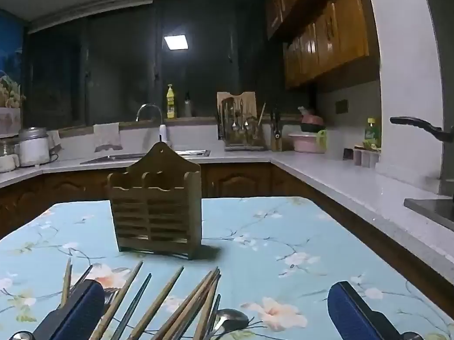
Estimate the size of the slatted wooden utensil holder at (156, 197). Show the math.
Physical size ≈ 18.7 cm
Edges: (154, 145), (154, 251)
Size in the image = 251 − 145 = 106 px
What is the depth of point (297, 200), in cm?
74.0
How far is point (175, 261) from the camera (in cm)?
42.0
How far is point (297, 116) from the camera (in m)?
1.97
